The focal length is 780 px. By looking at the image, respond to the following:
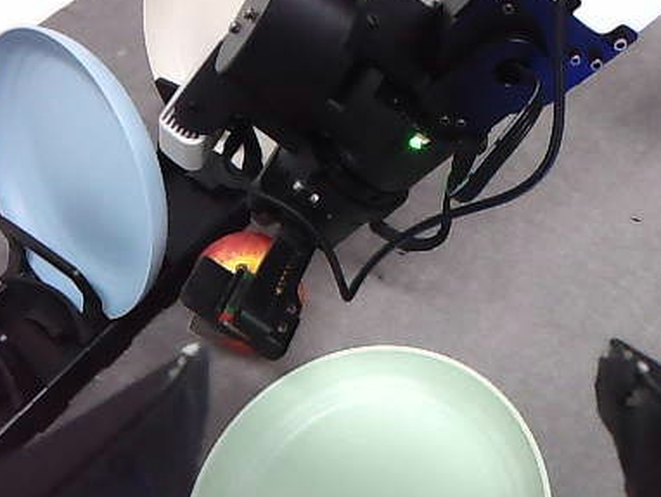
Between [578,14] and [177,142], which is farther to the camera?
[177,142]

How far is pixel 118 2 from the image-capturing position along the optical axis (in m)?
0.841

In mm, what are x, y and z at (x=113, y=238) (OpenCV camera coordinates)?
(-145, -8, 546)

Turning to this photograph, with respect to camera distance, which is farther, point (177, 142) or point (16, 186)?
point (16, 186)

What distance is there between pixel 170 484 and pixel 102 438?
21 millimetres

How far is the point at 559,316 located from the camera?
0.496 m

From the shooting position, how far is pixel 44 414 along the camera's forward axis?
54.7cm

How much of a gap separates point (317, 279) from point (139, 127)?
0.166 metres

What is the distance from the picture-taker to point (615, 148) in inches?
22.25

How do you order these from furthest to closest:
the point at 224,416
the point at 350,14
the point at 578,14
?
the point at 224,416 > the point at 350,14 > the point at 578,14

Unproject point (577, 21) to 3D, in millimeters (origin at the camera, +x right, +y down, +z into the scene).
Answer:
(99, -91, 305)

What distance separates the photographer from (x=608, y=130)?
57.6 centimetres

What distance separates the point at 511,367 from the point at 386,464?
96 mm

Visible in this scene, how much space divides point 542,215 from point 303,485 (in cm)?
24.2

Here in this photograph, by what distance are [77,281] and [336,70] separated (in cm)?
27.0

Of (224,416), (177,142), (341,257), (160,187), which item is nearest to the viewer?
(177,142)

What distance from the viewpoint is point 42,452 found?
0.098 meters

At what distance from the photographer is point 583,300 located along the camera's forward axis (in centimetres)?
49.8

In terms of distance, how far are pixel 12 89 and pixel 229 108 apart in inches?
9.92

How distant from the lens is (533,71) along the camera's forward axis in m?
0.326

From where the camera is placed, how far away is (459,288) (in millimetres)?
529

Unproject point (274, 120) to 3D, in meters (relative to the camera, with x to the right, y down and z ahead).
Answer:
(-0.027, -0.061, 0.378)

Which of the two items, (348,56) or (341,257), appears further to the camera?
(341,257)
